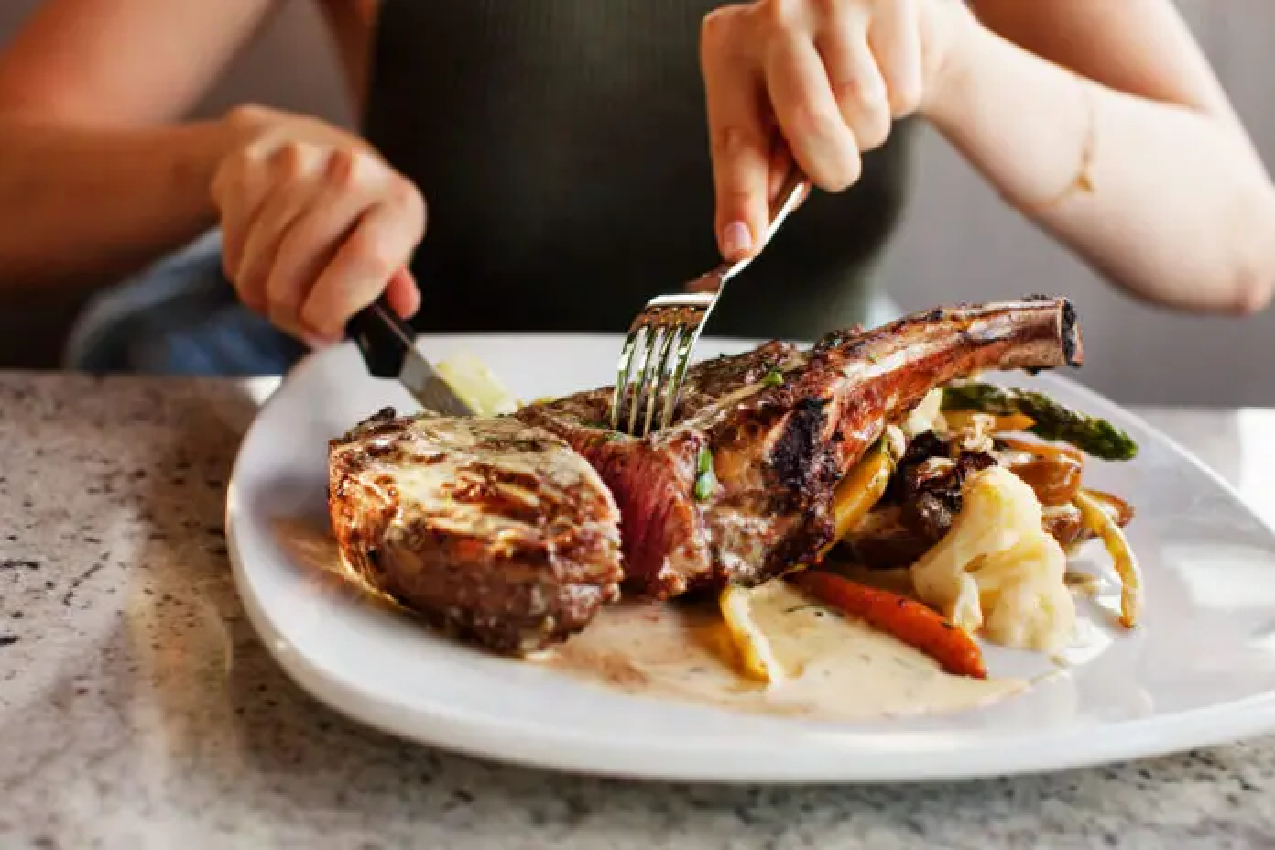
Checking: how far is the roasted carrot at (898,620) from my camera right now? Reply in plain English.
That's 0.599 metres.
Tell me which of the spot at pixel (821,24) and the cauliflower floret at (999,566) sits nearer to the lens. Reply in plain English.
The cauliflower floret at (999,566) is closer to the camera.
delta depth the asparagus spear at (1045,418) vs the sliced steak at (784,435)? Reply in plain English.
Looks like 0.100 metres.
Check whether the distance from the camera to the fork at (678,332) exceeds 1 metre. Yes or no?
No
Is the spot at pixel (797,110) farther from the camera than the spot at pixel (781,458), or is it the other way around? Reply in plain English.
The spot at pixel (797,110) is deeper.
